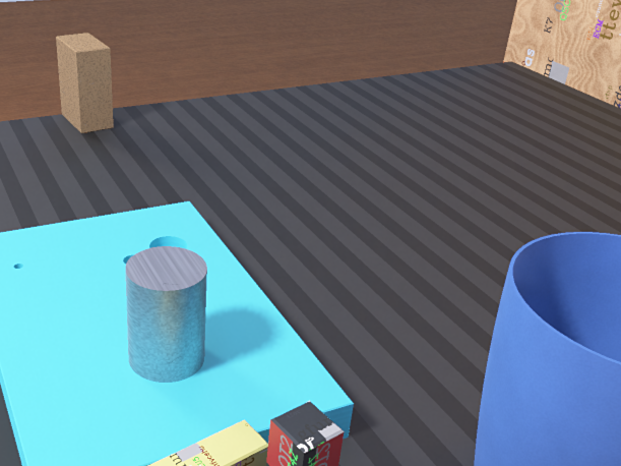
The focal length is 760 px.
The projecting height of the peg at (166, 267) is 49 mm.
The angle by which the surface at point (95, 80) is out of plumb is 0 degrees.
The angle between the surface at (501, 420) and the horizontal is 86 degrees.
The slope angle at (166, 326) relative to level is 90 degrees.
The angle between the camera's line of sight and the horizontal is 30 degrees.
